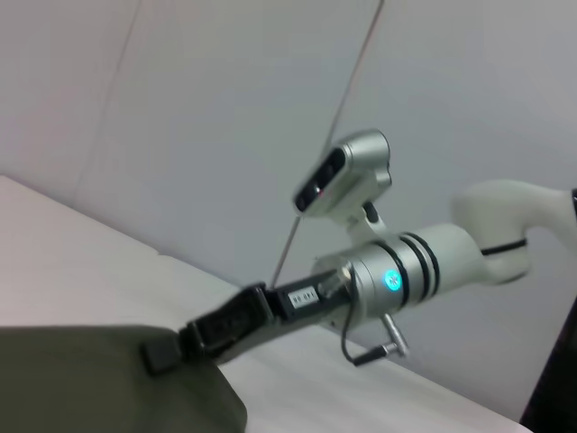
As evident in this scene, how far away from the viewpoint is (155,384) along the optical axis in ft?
1.368

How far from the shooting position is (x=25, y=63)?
99.3cm

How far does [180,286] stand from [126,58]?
0.425m

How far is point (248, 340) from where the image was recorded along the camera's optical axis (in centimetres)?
42.0

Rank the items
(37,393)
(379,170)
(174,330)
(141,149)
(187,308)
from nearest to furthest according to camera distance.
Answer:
(37,393) → (379,170) → (174,330) → (187,308) → (141,149)

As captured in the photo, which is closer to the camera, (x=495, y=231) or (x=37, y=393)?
(x=37, y=393)

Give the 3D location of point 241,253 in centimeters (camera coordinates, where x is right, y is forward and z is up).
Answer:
(-6.7, 88.2, -5.3)

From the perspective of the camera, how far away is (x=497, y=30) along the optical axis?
29.90 inches

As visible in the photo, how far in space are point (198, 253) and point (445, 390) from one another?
42.8 centimetres

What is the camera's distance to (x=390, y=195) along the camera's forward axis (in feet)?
2.653

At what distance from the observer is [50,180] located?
0.987 m

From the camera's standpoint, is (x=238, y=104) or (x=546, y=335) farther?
(x=238, y=104)

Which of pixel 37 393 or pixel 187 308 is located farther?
pixel 187 308

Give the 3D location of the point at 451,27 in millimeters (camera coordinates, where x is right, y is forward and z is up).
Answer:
(237, 778, 271)

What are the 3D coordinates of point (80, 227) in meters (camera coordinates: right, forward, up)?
(-0.313, 0.857, -0.012)

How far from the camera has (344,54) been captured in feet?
2.703

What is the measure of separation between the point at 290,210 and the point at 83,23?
495 millimetres

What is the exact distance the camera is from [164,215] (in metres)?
0.922

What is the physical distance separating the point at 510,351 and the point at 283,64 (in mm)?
534

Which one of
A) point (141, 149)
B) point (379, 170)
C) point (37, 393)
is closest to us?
point (37, 393)

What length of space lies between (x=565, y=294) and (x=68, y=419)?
0.656 metres

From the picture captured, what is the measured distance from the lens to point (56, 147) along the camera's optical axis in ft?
3.220

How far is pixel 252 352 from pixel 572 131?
509 millimetres
